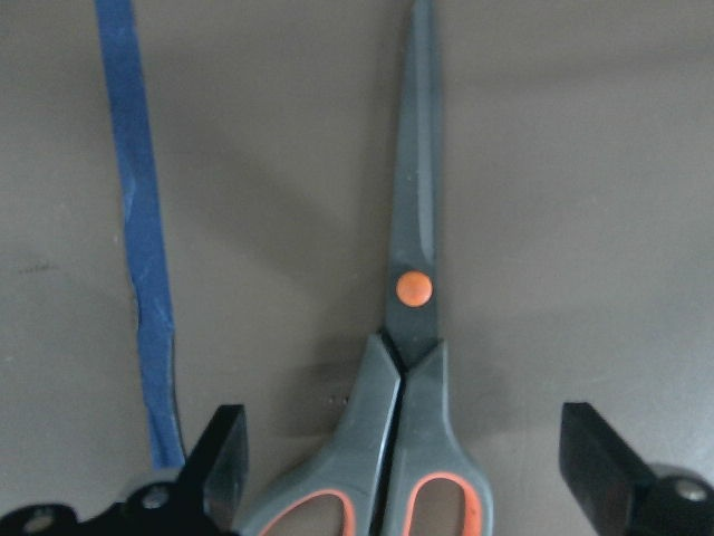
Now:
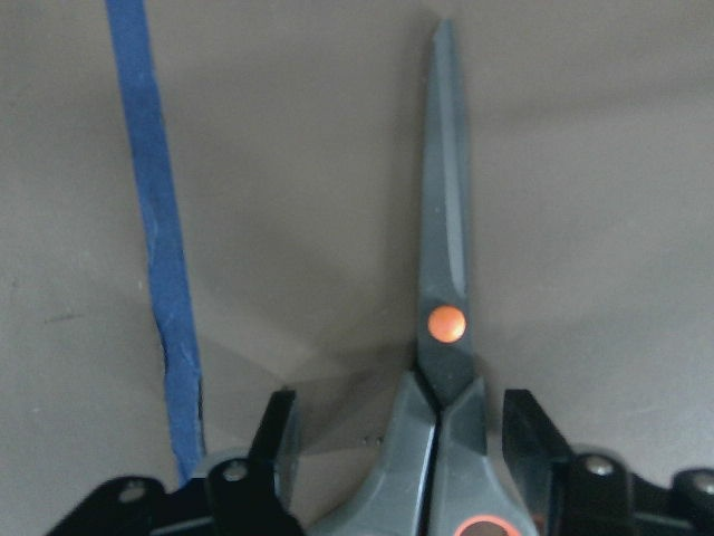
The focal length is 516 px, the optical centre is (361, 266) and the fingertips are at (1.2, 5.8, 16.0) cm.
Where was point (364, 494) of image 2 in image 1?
[328, 449]
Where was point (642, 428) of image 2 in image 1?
[595, 396]
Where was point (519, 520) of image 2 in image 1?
[475, 478]
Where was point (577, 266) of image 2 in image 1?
[541, 239]
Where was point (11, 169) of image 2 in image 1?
out of view
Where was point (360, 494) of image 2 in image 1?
[325, 449]
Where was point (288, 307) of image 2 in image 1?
[262, 268]
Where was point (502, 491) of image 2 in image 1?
[460, 449]
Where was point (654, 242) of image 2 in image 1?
[615, 219]
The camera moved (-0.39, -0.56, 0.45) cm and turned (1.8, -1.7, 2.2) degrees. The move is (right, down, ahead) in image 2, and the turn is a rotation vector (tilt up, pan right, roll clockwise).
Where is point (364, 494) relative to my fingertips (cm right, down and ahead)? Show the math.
Match in image 1: (328, 449)
Lens distortion: small
With the camera's turn undone = (328, 449) rotated by (-1.8, 1.7, -2.2) degrees = (350, 468)
Parallax in y = 468 - 494 = -26 px
Pixels from centre = 468 - 266 = 202 px
Depth = (focal length · move down - pixels from centre · move ahead) / parallax = (516 · (-0.56) - 202 · 0.45) / (-26) = (-288.96 - 90.9) / (-26) = -379.86 / (-26) = 14.6 cm
Right of the camera = (x - centre x) · depth / focal length = (364 - 361) · 14.6 / 516 = 0.1 cm
Down from the camera = (y - centre y) · depth / focal length = (494 - 266) · 14.6 / 516 = 6.5 cm
Offset = (right, down, depth) - fingertips = (0.1, 6.5, 14.6) - (1.2, 5.8, 16.0) = (-1.1, 0.7, -1.4) cm
Would the fingertips close on that exact spot? yes
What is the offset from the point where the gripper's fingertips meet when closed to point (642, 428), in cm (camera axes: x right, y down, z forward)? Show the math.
Match in image 1: (595, 396)
Lens distortion: small
With the camera's turn undone = (595, 396) rotated by (-1.8, 1.7, -2.2) degrees = (621, 406)
Parallax in y = 406 - 428 = -22 px
Pixels from centre = 406 - 266 = 140 px
Depth = (focal length · move down - pixels from centre · move ahead) / parallax = (516 · (-0.56) - 140 · 0.45) / (-22) = (-288.96 - 63) / (-22) = -351.96 / (-22) = 16.0 cm
Right of the camera = (x - centre x) · depth / focal length = (642 - 361) · 16.0 / 516 = 8.7 cm
Down from the camera = (y - centre y) · depth / focal length = (428 - 266) · 16.0 / 516 = 5.0 cm
Offset = (right, down, depth) - fingertips = (8.7, 5.0, 16.0) - (1.2, 5.8, 16.0) = (7.5, -0.8, 0.0) cm
Would the fingertips close on that exact spot? no
